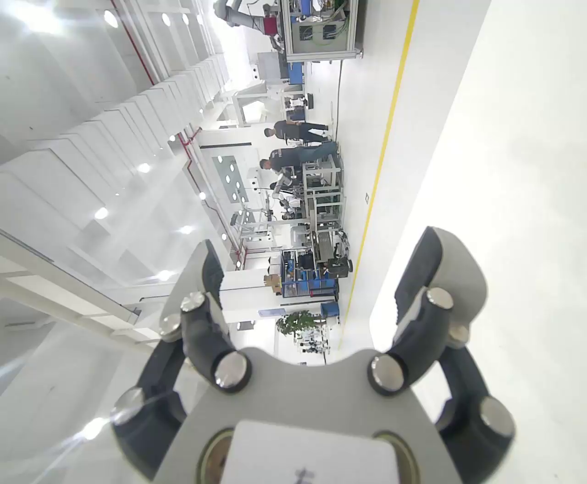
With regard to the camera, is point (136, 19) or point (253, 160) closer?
point (136, 19)

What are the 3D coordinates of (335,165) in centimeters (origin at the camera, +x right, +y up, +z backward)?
(48.6, 124.2, -415.7)

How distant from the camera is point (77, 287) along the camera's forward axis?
2689 millimetres

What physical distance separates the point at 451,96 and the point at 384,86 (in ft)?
3.065

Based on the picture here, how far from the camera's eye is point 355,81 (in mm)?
2564

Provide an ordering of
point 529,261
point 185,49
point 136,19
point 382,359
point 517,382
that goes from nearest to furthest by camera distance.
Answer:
point 382,359 → point 529,261 → point 517,382 → point 136,19 → point 185,49

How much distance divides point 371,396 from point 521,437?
33.0 cm

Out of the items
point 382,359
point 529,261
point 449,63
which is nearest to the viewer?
point 382,359

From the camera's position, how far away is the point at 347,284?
4.555 meters

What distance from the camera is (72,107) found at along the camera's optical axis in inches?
121.85

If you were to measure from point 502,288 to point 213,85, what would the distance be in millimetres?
6444

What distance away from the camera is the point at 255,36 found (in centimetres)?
479.1

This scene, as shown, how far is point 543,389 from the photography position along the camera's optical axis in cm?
19.4

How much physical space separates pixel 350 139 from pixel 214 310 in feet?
11.267

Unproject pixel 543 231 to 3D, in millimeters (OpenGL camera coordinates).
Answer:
(204, -5, -180)

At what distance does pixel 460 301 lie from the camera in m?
0.077

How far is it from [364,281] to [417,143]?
2321 mm

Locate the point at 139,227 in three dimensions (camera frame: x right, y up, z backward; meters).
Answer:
(-3.013, -0.020, -3.592)

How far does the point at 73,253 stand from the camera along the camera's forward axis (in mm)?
2660

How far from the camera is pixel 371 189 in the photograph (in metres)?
2.541

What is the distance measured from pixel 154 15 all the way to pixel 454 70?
585.0 cm

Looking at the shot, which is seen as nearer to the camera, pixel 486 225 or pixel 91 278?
pixel 486 225

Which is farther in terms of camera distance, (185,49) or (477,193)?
(185,49)
